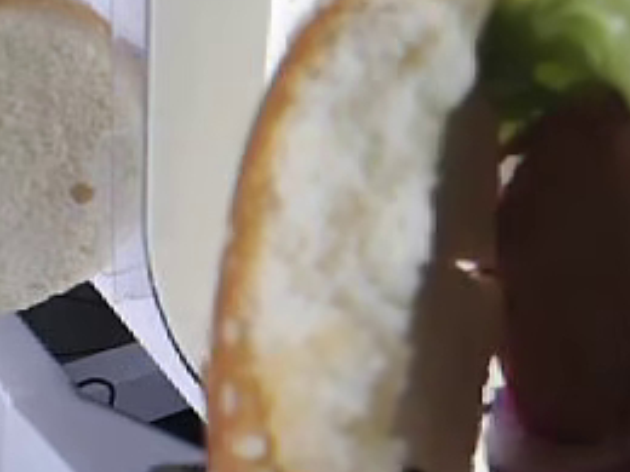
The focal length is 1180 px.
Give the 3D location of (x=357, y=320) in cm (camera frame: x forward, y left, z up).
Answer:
(8.9, -0.3, -0.6)

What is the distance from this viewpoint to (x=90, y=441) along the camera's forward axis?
428mm

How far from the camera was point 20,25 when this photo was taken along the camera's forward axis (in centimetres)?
26.4

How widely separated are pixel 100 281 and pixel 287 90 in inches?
11.98

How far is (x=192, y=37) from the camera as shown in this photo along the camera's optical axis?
0.246 metres

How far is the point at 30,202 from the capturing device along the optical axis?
294 millimetres

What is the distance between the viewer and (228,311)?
0.090 meters

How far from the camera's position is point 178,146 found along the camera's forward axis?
260mm

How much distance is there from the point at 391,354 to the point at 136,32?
0.175 m

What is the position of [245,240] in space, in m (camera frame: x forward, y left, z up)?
(0.090, 0.005, 0.000)

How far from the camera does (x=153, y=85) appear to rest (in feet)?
0.820

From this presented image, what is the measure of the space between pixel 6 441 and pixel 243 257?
1.210 ft

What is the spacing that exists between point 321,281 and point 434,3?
24 mm

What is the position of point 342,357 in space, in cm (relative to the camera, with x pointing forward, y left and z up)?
(8.8, -0.2, -0.9)

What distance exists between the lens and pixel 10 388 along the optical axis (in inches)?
16.55

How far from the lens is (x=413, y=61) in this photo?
0.093 meters
